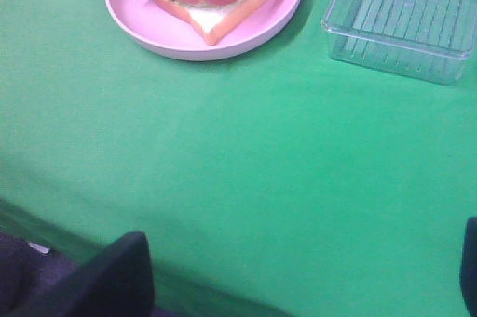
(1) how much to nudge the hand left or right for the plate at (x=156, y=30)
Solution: About 0.142 meters to the left, I think.
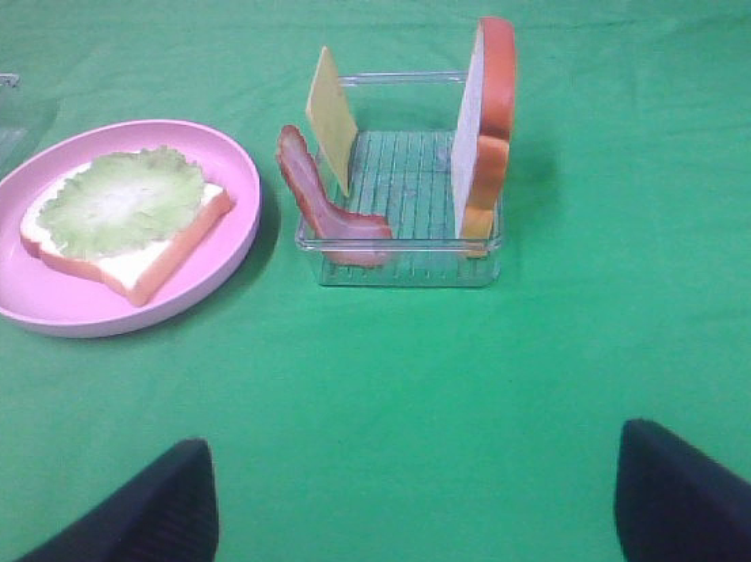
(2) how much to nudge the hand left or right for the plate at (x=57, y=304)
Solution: About 0.231 meters to the left, I think.
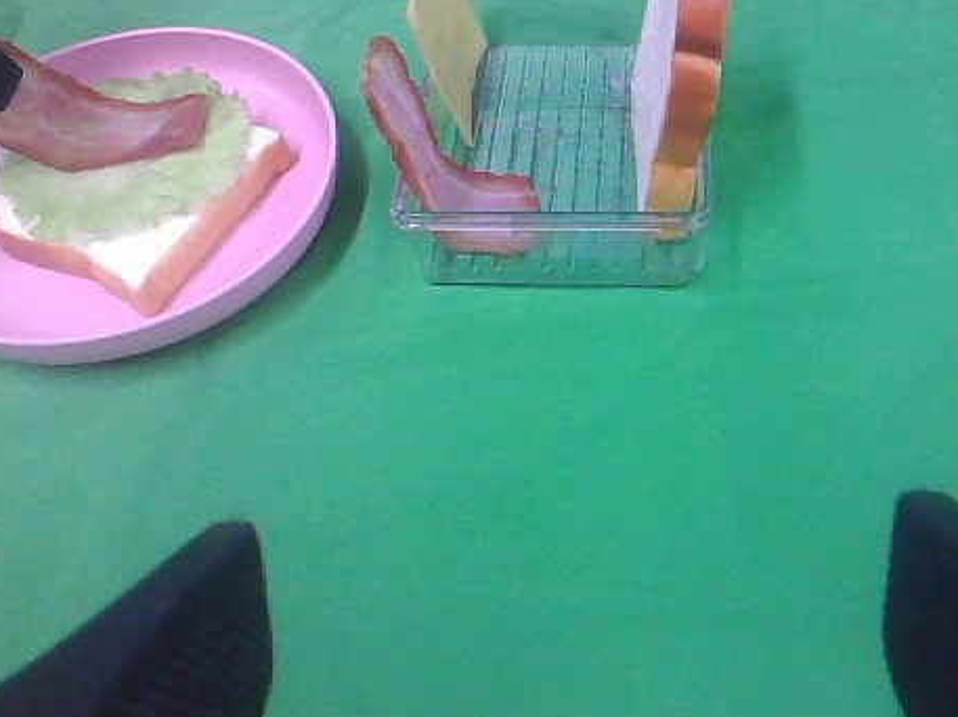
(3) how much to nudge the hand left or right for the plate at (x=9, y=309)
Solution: About 0.238 meters to the left, I think.
